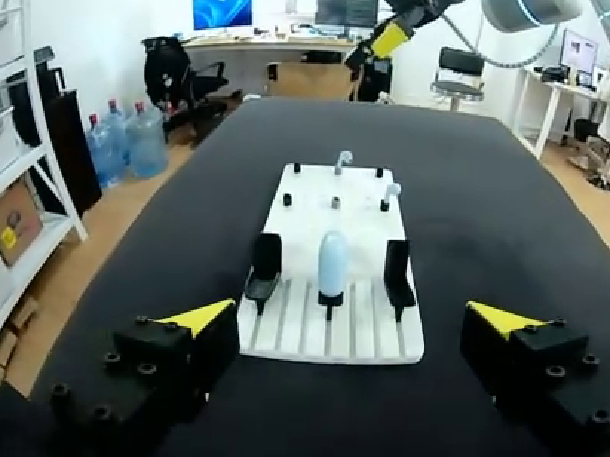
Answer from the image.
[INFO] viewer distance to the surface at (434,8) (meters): 0.271
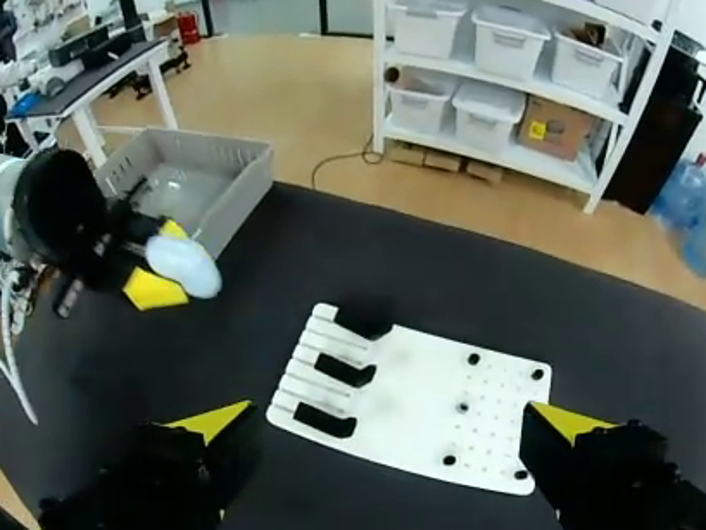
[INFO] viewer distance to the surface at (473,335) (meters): 0.414
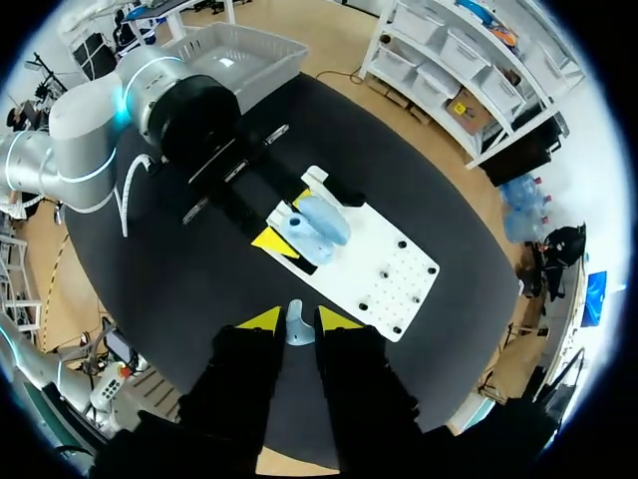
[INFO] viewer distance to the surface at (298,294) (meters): 0.306
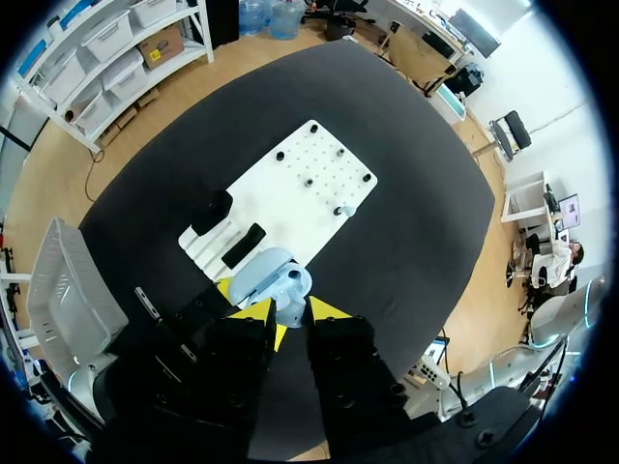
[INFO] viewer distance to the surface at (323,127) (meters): 0.330
